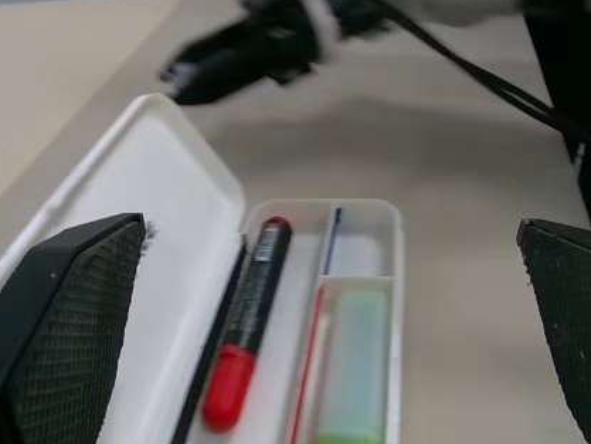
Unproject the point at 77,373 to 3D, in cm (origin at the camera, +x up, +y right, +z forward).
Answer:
(-2.0, -2.8, 7.3)

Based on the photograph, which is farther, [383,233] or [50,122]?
[50,122]

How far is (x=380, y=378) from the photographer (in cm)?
22.9

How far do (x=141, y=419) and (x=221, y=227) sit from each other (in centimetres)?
10.9

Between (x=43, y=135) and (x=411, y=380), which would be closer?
(x=411, y=380)

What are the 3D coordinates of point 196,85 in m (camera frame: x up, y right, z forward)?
(0.089, -0.065, 0.361)

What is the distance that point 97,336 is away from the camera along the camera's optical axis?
8.0 centimetres

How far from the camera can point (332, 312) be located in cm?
25.6

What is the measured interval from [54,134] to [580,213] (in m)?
0.378

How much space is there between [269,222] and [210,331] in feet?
0.235

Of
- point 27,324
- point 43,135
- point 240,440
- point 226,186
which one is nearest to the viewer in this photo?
point 27,324

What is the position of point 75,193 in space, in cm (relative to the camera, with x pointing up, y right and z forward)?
(1.2, -9.0, 22.7)

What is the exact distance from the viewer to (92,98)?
486mm

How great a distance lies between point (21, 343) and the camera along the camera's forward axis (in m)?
0.061

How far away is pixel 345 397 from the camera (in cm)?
22.5

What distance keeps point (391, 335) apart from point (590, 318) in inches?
6.42

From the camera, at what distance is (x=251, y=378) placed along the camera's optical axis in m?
0.239

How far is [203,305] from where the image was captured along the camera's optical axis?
0.880 feet

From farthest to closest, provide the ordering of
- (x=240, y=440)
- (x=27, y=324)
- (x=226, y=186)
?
1. (x=226, y=186)
2. (x=240, y=440)
3. (x=27, y=324)

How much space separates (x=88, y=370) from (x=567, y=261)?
73 millimetres

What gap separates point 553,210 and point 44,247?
28.0 centimetres

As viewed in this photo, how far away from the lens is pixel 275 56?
354mm

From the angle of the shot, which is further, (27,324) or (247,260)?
(247,260)
